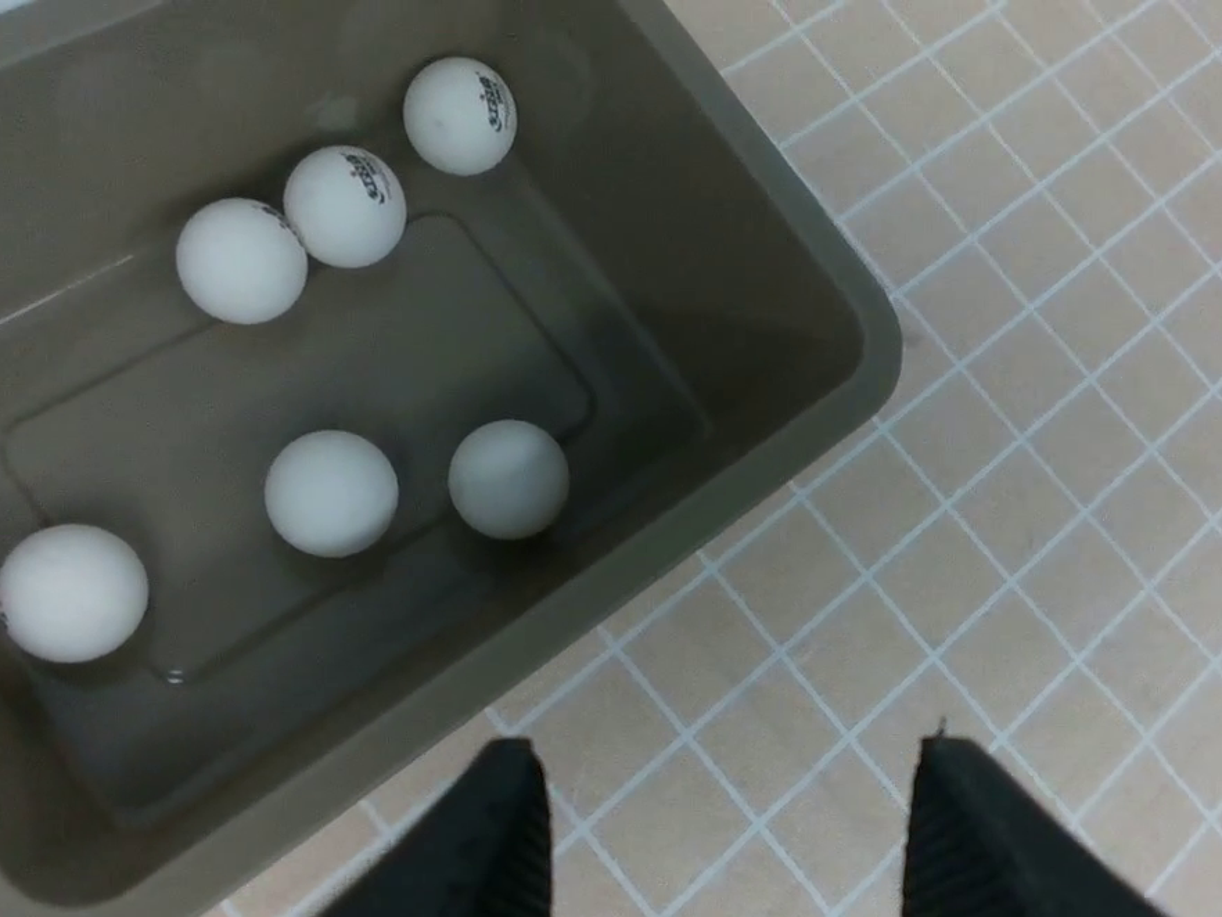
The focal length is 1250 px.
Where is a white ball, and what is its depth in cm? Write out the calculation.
Location: (69, 590)
Edges: (71, 525), (71, 662)
Size in the image = 662 - 525 = 137 px
Real size ≈ 4.0 cm
Distance from the camera = focal length × real size / size in the image = 1250 × 4.0 / 137 = 36.5 cm
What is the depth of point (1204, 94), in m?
0.610
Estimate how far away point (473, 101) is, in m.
0.442
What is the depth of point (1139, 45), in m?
0.608
